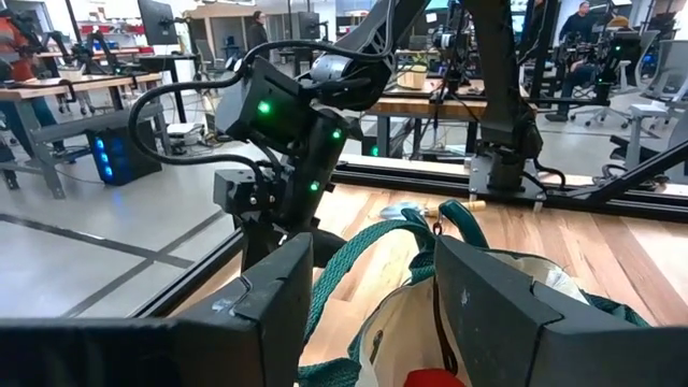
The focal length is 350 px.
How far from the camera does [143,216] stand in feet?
9.360

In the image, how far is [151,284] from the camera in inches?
80.37

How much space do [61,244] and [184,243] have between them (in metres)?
0.917

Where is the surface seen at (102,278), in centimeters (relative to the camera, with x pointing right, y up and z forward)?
(-148.6, -50.2, 210.0)

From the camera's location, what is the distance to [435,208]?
61.5cm

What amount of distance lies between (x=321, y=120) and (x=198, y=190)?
329.2 cm

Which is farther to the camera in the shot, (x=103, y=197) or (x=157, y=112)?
(x=157, y=112)

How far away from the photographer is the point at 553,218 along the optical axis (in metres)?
0.590

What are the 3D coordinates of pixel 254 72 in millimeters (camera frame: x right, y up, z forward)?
(-81, 108, 303)

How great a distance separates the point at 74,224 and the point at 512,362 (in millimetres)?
3499

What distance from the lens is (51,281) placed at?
209.0cm

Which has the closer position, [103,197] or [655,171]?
[655,171]

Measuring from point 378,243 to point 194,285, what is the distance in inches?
10.34

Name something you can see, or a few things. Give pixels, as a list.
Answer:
- green loop handle (352, 257)

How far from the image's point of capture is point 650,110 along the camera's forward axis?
5.767ft

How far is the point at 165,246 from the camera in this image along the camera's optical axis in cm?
241.5

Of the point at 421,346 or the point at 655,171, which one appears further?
the point at 655,171

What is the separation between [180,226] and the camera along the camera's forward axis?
105.94 inches
